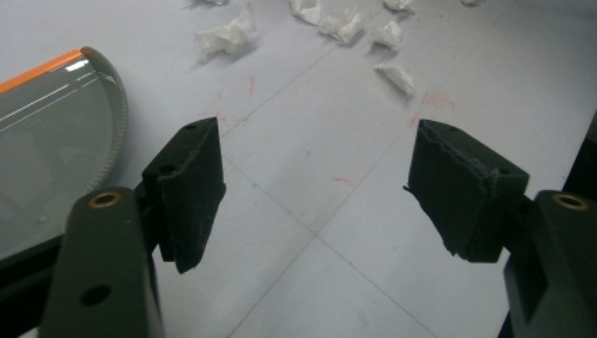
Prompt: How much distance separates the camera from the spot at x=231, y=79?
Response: 0.241 meters

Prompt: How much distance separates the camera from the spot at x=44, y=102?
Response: 0.215 meters

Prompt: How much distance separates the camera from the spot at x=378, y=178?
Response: 0.207 meters

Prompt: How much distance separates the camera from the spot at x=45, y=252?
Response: 0.068 meters

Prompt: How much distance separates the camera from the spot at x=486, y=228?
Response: 0.080 meters

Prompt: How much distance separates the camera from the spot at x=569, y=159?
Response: 0.227 meters

